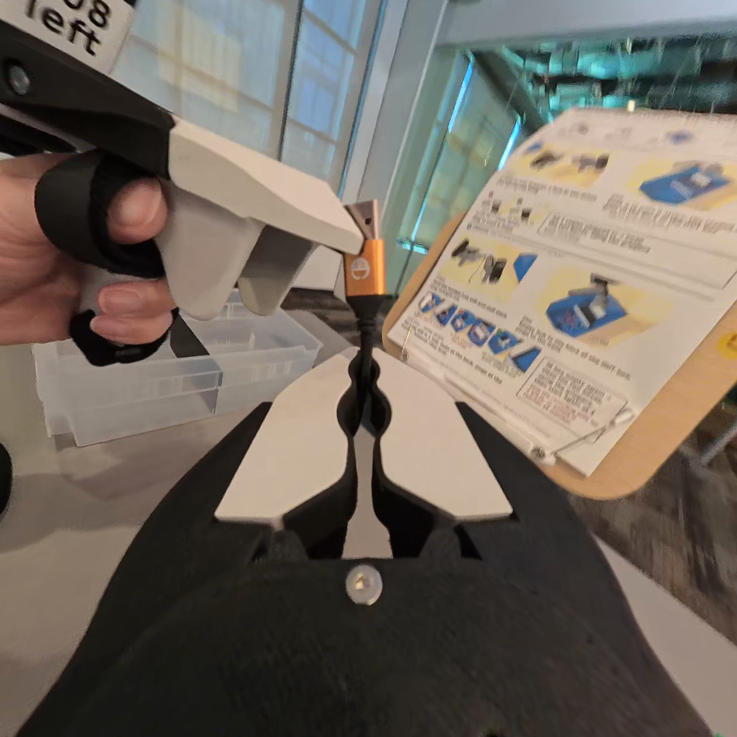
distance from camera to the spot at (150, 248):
107mm.
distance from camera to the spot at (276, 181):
87mm.
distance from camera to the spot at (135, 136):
81mm.
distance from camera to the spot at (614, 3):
1899mm.
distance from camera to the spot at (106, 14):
125mm.
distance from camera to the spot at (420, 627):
45mm.
